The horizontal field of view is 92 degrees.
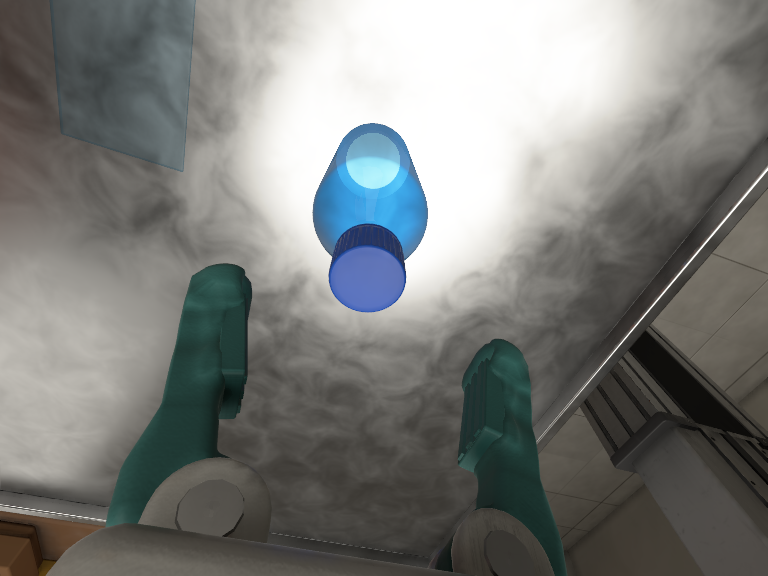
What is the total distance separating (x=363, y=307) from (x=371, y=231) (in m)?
0.034

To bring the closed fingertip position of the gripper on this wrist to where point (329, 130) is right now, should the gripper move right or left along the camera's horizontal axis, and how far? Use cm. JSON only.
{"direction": "left", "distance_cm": 4.6}

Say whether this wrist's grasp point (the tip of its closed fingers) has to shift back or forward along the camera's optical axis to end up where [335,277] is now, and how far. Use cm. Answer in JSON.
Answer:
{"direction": "forward", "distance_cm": 3.9}

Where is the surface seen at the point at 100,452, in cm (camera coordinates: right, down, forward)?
(-44.6, 25.9, 58.7)

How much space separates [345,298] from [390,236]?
35 mm

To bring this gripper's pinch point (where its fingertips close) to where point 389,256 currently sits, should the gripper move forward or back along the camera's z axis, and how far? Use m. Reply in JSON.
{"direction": "forward", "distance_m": 0.034}

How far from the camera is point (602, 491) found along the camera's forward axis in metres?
2.136

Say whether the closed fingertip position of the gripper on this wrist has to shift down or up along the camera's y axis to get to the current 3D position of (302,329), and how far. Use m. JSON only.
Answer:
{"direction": "down", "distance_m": 0.039}

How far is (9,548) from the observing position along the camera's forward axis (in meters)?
0.777

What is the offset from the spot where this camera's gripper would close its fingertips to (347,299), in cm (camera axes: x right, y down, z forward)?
(-1.0, -0.8, 4.4)

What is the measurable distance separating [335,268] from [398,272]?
27mm

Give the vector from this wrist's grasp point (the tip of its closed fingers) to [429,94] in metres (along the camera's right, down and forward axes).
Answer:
(0.047, -0.190, 0.217)

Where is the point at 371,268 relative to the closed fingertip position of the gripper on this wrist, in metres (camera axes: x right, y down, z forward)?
(0.001, -0.022, 0.037)

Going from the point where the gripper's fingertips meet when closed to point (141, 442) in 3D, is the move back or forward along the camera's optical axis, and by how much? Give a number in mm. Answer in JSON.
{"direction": "back", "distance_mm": 60}

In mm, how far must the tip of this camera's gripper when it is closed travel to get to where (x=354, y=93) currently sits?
288

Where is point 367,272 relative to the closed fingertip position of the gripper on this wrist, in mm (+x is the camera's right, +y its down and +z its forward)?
(-1, -20, 38)

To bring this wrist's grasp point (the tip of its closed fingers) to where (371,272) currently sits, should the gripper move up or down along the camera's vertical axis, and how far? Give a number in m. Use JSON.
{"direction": "up", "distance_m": 0.020}

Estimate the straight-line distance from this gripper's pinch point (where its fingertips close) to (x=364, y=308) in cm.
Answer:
4.7

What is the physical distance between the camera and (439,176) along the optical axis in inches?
14.84

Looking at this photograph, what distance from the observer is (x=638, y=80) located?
1.103 feet
